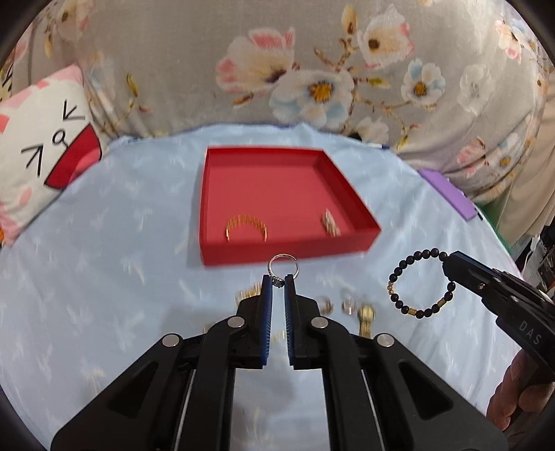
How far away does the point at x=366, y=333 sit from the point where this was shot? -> 0.210 metres
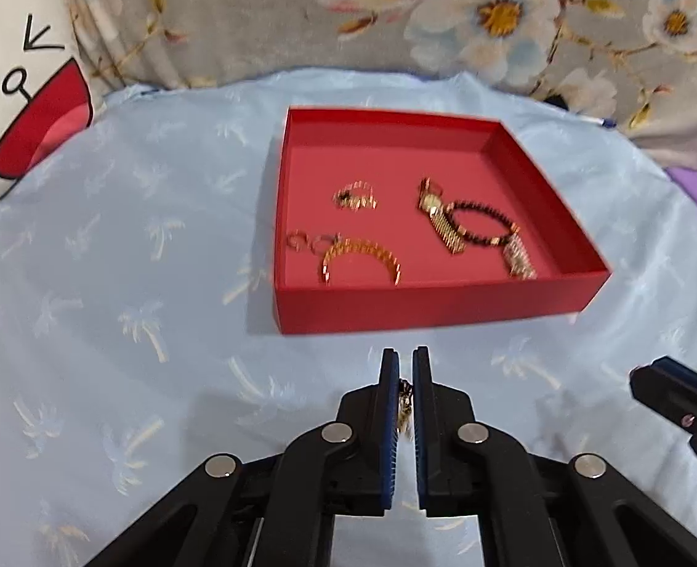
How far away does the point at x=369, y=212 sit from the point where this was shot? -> 0.328 metres
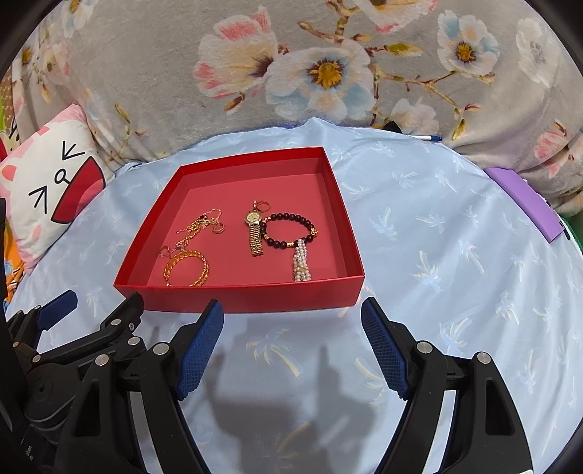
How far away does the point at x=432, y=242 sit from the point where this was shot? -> 0.244 metres
